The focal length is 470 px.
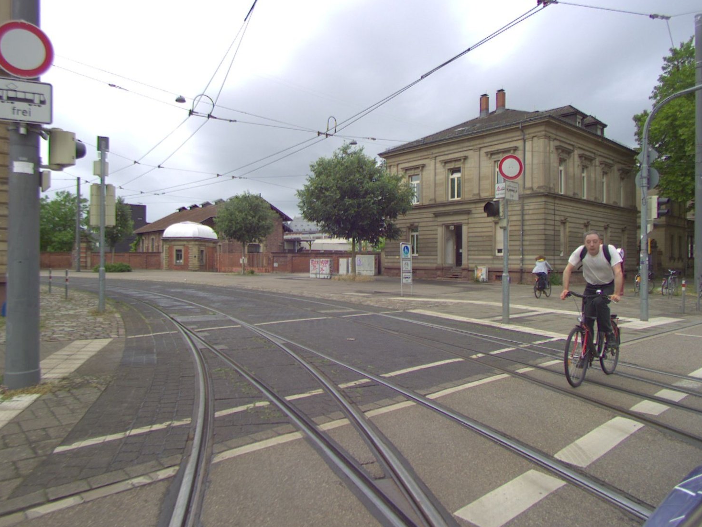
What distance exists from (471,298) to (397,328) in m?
9.61

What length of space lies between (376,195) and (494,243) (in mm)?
8369

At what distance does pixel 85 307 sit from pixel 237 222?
80.1ft

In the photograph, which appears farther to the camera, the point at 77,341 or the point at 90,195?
the point at 90,195

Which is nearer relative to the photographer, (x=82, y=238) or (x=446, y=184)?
(x=446, y=184)

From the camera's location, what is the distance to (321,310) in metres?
14.5

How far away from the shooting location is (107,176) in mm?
12676

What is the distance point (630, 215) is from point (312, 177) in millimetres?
25097

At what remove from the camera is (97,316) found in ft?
40.0

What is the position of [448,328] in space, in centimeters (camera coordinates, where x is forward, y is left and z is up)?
(1107, -220, -141)

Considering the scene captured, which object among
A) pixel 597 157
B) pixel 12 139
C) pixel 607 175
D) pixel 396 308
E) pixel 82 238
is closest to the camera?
pixel 12 139

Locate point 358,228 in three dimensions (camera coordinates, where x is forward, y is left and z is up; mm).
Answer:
(31729, -450, 2265)

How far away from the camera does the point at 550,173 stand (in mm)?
30037

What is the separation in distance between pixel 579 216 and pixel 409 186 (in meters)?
11.8

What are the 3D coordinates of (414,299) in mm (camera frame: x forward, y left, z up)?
(19752, -2552, -1413)

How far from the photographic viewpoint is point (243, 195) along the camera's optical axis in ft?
130

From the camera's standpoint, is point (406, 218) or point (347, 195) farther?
point (406, 218)

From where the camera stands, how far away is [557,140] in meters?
30.6

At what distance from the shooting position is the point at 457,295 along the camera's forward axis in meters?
21.6

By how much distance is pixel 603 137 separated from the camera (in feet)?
112

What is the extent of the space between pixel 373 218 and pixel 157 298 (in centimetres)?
1598

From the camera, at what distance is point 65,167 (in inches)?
205

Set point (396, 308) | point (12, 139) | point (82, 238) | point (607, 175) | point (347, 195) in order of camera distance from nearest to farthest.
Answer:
point (12, 139) → point (396, 308) → point (347, 195) → point (607, 175) → point (82, 238)
